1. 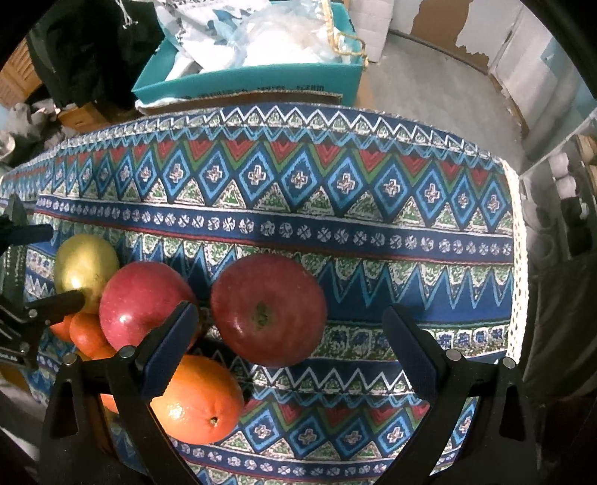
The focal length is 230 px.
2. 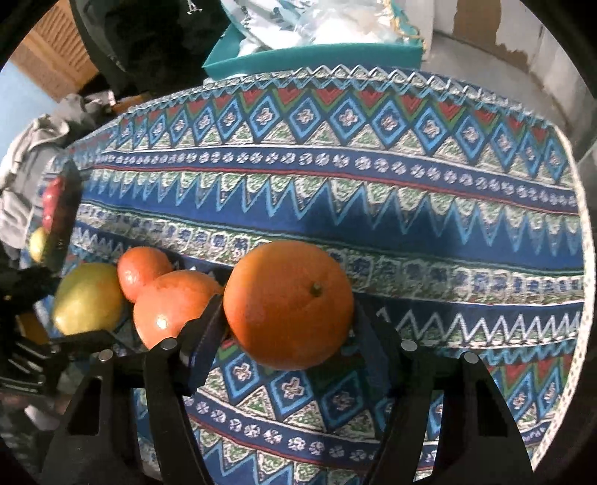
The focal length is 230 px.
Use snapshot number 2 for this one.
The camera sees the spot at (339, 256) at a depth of 0.15 m.
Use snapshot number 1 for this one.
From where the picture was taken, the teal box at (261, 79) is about 0.25 m away.
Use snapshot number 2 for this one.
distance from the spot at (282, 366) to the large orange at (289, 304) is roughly 0.03 m
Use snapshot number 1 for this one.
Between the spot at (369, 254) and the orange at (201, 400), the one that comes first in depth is the orange at (201, 400).
